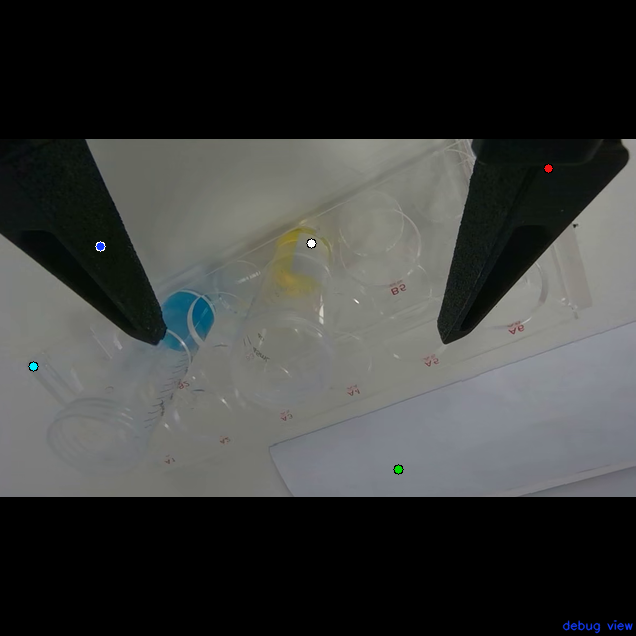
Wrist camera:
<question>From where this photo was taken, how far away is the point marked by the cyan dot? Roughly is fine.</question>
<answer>about 27 cm</answer>
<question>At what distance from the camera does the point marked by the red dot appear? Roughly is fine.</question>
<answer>about 6 cm</answer>
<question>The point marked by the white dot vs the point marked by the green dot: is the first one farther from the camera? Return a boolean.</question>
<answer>false</answer>
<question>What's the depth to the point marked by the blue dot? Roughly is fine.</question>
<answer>about 9 cm</answer>
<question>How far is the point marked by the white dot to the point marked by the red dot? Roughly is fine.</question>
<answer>about 10 cm</answer>
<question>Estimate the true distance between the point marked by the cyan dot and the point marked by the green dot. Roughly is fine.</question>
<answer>about 29 cm</answer>
